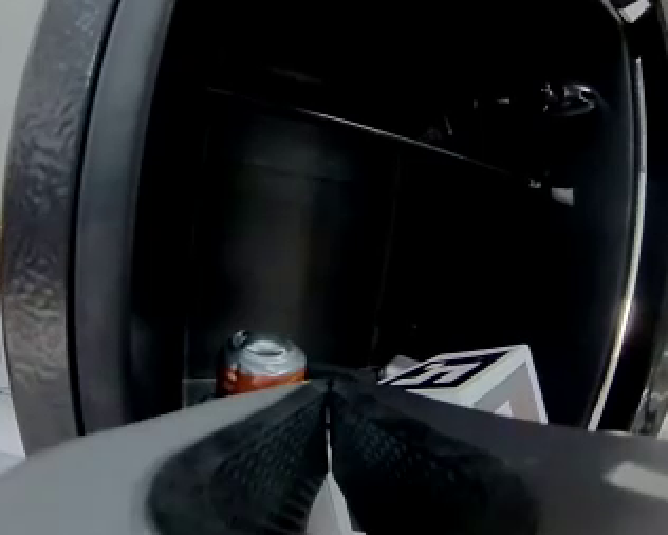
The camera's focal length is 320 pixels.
Relative to the camera, the can seen at (261, 362) sits at a depth of 21.2 cm.
The actual distance between the can seen at (261, 362) and pixel (282, 240) is close to 22.1 cm.
Relative to the camera, pixel (125, 32) sits at a depth of 5.9 cm.
The range from the camera to pixel (231, 383) is 20.9 cm.
Between pixel (599, 402) and pixel (231, 383), the distance is 29.5 cm.
The distance between the camera and pixel (102, 30) comes out to 5.6 cm.
